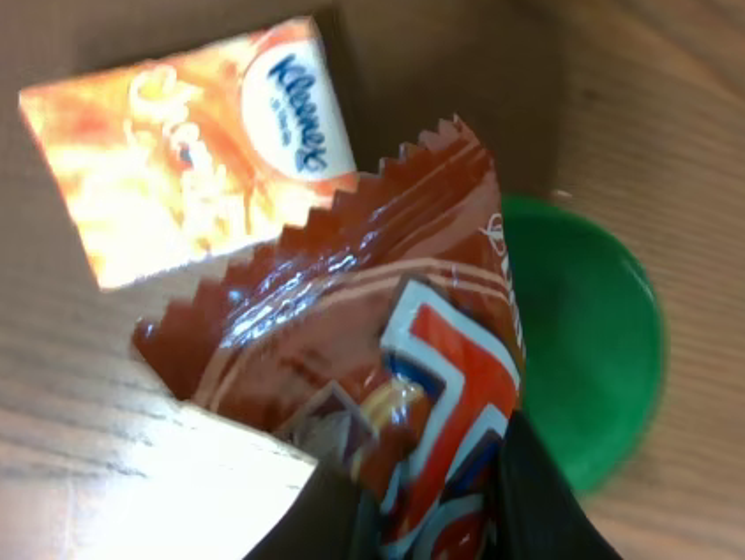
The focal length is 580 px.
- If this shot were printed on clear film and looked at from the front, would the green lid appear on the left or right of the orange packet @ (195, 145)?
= right
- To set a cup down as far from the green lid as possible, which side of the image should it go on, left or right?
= left
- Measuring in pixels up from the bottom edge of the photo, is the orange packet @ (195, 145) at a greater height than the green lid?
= yes
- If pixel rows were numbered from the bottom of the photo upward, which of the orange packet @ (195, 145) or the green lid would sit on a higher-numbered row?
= the orange packet
